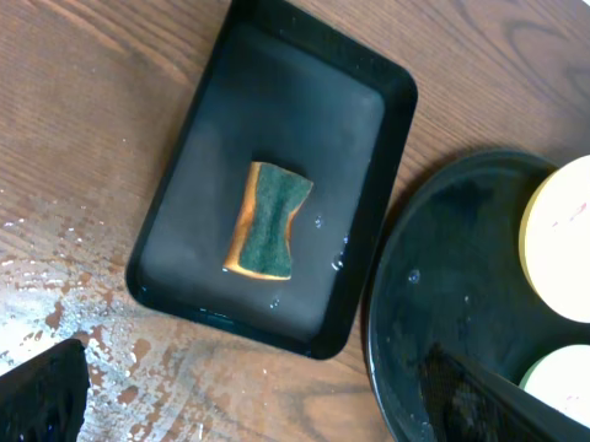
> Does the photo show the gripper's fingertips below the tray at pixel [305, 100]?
Yep
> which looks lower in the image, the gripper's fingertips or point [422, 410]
Point [422, 410]
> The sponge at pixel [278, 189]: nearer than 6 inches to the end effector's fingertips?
Nope
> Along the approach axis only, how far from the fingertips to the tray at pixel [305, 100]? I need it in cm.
Roughly 31.3 centimetres
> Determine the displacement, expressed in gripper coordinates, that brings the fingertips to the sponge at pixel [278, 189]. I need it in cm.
Right: 1.9 centimetres, down: 4.8 centimetres, forward: 23.4 centimetres
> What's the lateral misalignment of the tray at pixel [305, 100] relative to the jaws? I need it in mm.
Right: 46 millimetres
